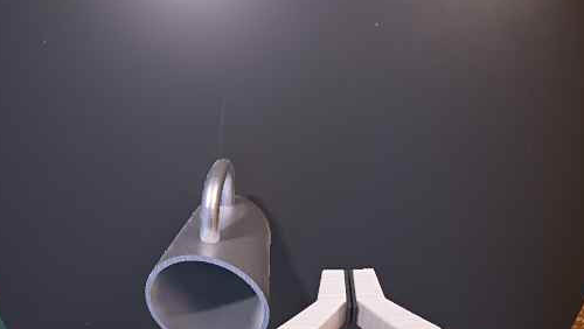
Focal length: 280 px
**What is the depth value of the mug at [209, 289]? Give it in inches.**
about 7.4in

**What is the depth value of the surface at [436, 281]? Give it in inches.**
about 9.7in

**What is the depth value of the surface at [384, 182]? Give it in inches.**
about 8.8in

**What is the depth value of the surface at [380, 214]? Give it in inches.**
about 9.0in

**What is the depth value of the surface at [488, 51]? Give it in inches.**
about 8.1in

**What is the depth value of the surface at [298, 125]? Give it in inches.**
about 8.3in

